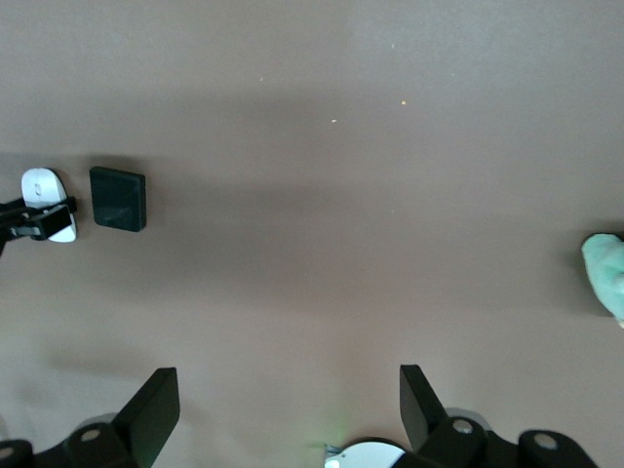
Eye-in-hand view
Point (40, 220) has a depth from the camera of 49 cm.
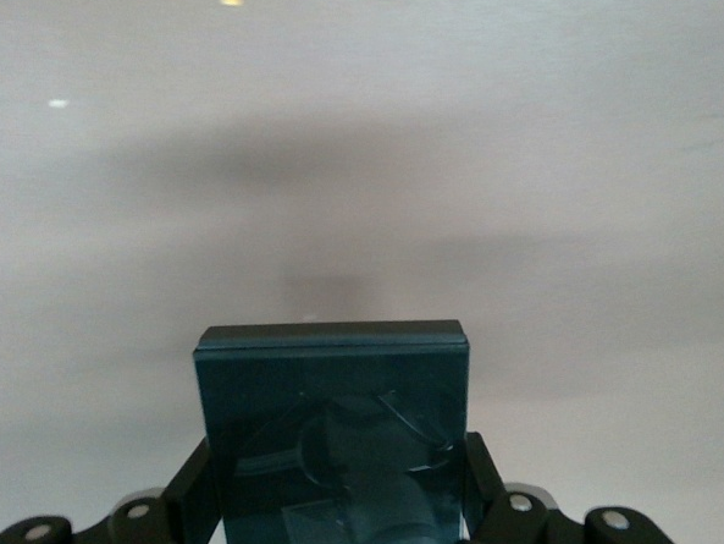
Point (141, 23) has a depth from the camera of 18 cm.
